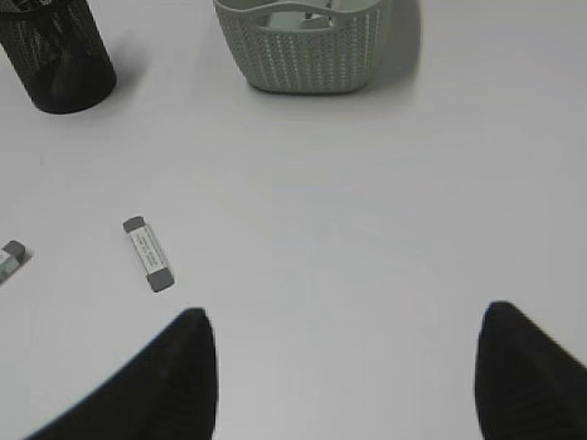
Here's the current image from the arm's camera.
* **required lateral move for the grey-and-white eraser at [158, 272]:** Left
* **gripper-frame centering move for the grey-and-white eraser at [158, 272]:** 5.0 inches to the left / 5.2 inches down
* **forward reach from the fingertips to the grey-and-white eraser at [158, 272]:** 10.9 inches
